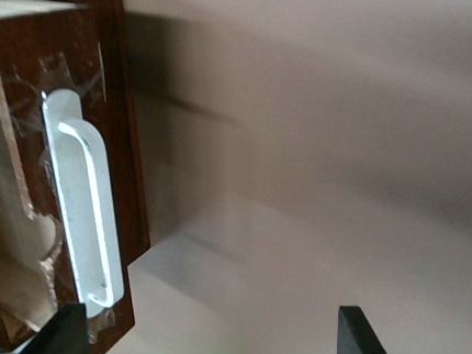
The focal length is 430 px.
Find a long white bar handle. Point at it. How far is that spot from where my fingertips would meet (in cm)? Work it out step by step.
Where the fingertips would meet: pixel (209, 290), depth ≈ 16.3 cm
Long white bar handle: pixel (83, 208), depth ≈ 34.2 cm
Forward = object depth − fingertip depth = 34.2 − 16.3 = 17.9 cm
Right of the fingertips ≈ -11.4 cm
Down from the fingertips ≈ -0.9 cm
Distance = √(forward² + right² + down²) = √(17.9² + (-11.4)² + (-0.9)²) = 21.2 cm
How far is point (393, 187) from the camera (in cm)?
35.0
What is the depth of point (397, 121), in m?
0.327
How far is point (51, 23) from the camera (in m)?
0.286
